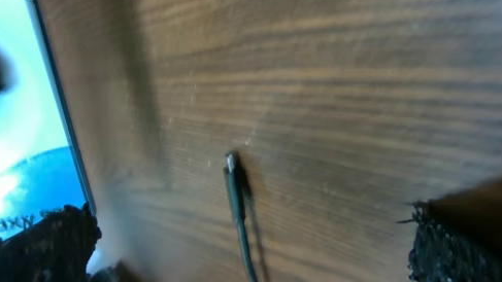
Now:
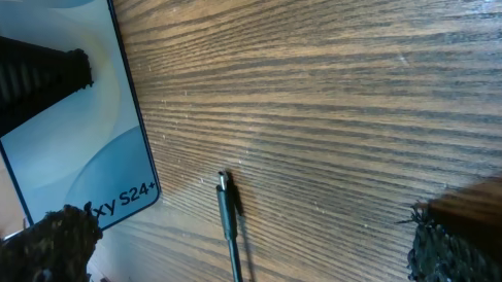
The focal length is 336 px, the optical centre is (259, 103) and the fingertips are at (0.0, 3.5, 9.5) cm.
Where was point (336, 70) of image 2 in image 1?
[345, 42]
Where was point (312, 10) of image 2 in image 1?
out of view
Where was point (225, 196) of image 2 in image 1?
[232, 178]
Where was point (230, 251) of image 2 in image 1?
[238, 234]
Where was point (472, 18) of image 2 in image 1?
out of view
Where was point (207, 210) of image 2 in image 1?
[216, 193]
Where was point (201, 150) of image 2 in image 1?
[208, 133]
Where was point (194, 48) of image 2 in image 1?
[197, 26]
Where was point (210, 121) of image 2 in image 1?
[216, 102]
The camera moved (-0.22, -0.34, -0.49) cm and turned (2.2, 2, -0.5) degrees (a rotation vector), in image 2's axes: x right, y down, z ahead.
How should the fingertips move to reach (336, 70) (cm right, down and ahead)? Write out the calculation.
In image 1: (345, 42)
Lens distortion: small
Corrected for the turn = (345, 42) rotated by (-2.2, -2, 0.5) degrees = (333, 56)
Shift in y = 56 − 70 = -14 px
Pixels from centre = 56 − 103 = -47 px
Depth = (focal length × move down − pixels from centre × move ahead) ÷ shift = (336 × (-0.34) − (-47) × (-0.49)) ÷ (-14) = (-114.24 − 23.03) ÷ (-14) = -137.27 ÷ (-14) = 9.8 cm
Right of the camera = (x − centre x) × depth ÷ focal length = (336 − 259) × 9.8 ÷ 336 = 2.2 cm
Down from the camera = (y − centre y) × depth ÷ focal length = (70 − 103) × 9.8 ÷ 336 = -1.0 cm
From the fingertips = (right, down, depth) − fingertips = (2.2, -1.0, 9.8) − (0.0, 3.5, 9.5) = (2.2, -4.5, 0.3) cm
Between the fingers? no
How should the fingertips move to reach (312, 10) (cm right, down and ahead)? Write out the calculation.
In image 1: out of view, so can't triangulate
Depth by eye ≈ 10.4 cm
Right of the camera = (x − centre x) × depth ÷ focal length = (312 − 259) × 10.4 ÷ 336 = 1.6 cm
Down from the camera = (y − centre y) × depth ÷ focal length = (10 − 103) × 10.4 ÷ 336 = -2.9 cm
From the fingertips = (right, down, depth) − fingertips = (1.6, -2.9, 10.4) − (0.0, 3.5, 9.5) = (1.6, -6.4, 0.9) cm
Between the fingers? no
